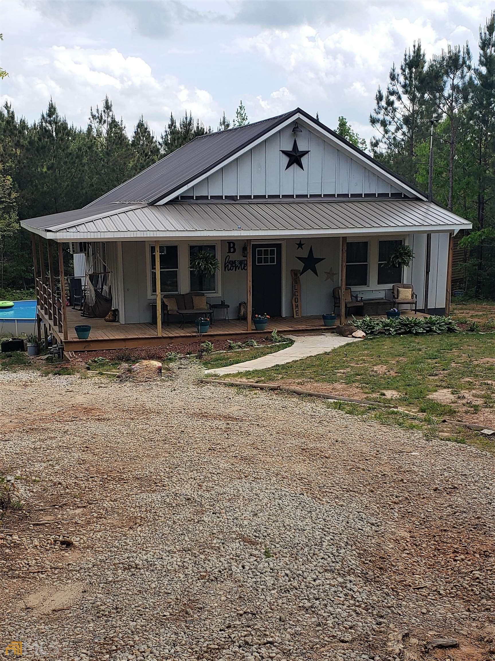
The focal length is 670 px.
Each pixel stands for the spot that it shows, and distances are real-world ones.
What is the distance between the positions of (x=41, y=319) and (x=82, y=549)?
15.5 m

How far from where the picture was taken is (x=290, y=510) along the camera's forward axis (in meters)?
6.14

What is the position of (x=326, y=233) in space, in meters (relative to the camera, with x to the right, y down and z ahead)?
(1.82, -2.23, 15.29)

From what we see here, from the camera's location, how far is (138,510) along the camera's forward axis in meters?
6.18

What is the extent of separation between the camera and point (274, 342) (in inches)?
592

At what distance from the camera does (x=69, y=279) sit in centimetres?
2064

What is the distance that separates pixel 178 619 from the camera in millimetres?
4465

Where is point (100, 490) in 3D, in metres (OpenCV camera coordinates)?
(-1.47, 1.59, 6.66)

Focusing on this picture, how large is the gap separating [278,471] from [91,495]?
1.97 metres

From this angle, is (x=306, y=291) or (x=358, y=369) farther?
(x=306, y=291)

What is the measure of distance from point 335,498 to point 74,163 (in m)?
27.1

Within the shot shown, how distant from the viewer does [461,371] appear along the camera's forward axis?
11398 mm

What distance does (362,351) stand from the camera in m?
13.7

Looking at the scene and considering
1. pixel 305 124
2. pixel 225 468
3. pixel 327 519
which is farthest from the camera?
pixel 305 124

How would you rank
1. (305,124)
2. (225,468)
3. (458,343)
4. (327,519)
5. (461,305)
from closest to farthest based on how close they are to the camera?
(327,519) < (225,468) < (458,343) < (305,124) < (461,305)

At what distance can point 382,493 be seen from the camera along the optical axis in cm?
651

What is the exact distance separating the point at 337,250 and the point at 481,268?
32.8 feet

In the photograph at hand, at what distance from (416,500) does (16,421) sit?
5566 mm

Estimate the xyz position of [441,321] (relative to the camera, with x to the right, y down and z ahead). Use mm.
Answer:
(4731, -220, 16219)

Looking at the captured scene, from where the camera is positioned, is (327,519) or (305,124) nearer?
(327,519)

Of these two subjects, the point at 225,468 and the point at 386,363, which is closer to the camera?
the point at 225,468

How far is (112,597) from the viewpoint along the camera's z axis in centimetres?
473

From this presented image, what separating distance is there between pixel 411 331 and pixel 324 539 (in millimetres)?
10841
